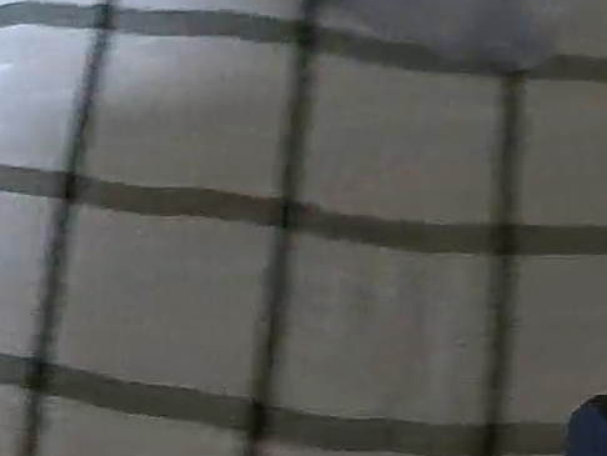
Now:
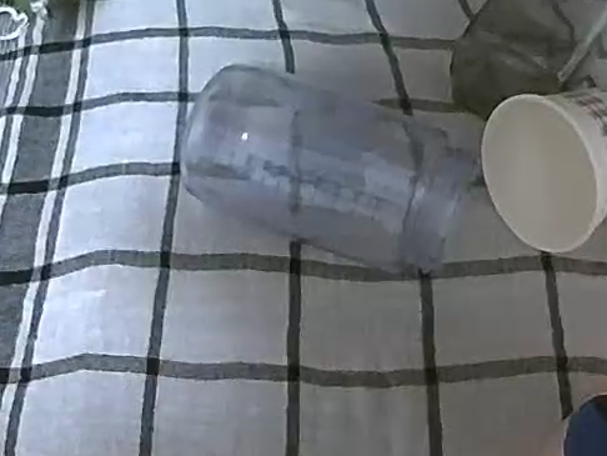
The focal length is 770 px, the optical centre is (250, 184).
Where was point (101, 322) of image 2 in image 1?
[2, 113]
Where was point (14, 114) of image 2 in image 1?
out of view
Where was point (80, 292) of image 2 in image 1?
out of view
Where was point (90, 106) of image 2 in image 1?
out of view
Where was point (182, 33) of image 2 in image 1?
out of view
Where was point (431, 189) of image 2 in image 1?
out of view
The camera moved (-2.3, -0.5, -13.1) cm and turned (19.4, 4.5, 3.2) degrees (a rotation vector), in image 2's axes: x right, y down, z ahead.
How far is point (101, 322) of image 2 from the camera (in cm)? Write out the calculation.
In image 1: (2, 113)
Lens distortion: too large to triangulate
Depth by eye ≈ 34.1 cm
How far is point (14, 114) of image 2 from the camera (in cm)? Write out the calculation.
In image 1: out of view, so can't triangulate
Depth by eye ≈ 42.2 cm
